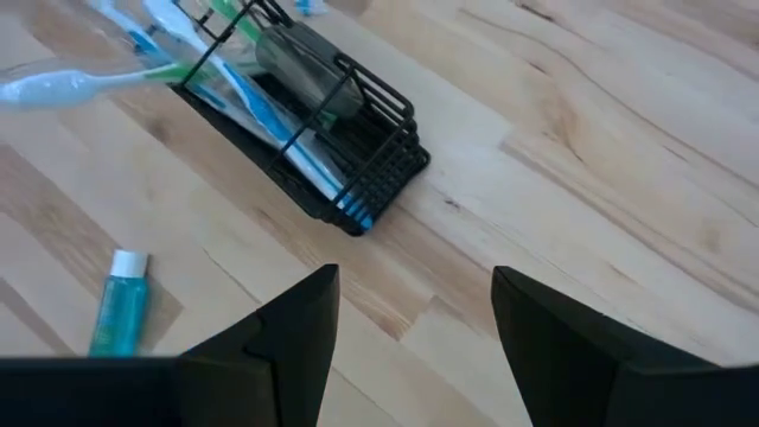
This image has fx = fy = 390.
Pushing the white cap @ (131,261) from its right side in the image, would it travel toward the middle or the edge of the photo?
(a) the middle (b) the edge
(b) the edge
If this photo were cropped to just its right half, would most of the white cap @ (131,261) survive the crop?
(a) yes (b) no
(b) no
